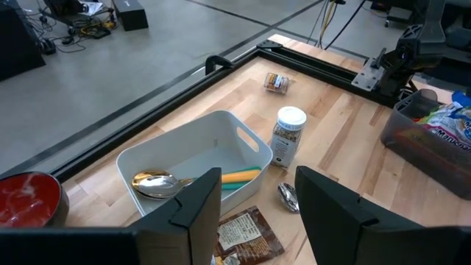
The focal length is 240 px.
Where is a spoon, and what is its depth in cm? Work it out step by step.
Location: (287, 191)
Endpoints: (283, 182), (293, 212)
Size in the image = √((293 − 283)² + (212 − 182)²) = 32 px
Real size ≈ 4.6 cm
Depth = focal length × real size ÷ size in the image = 240 × 4.6 ÷ 32 = 34.5 cm
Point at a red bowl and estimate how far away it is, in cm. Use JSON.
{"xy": [33, 195], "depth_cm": 32.3}
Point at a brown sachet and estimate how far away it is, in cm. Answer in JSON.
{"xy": [249, 246], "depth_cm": 32.5}
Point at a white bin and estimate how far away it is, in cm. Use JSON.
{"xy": [203, 146], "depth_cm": 43.6}
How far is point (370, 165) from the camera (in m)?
0.45
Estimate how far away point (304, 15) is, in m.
3.44
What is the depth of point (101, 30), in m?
2.69
